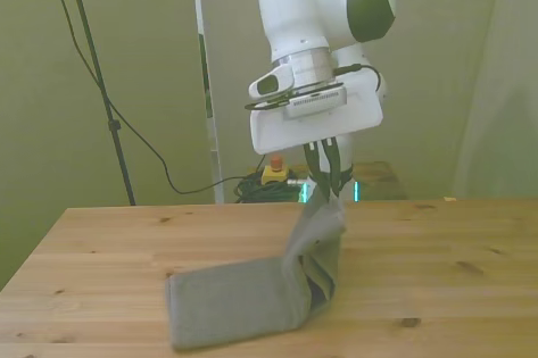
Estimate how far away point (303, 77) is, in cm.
62.9
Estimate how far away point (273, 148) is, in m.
0.677
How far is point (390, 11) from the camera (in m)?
0.661
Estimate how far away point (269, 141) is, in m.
0.674
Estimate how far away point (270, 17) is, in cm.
62.3
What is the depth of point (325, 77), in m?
0.637
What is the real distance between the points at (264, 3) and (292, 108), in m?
0.146
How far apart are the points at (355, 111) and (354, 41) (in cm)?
11.7
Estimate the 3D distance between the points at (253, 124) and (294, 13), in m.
0.158
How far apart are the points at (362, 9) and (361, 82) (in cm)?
10.1
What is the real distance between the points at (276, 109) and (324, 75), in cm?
8.3
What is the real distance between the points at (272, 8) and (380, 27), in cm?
16.9
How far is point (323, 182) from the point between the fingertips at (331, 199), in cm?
3.4
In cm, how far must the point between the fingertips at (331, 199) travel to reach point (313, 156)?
7.7
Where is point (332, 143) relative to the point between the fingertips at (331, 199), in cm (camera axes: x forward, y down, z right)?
-3.2, -8.2, -0.3
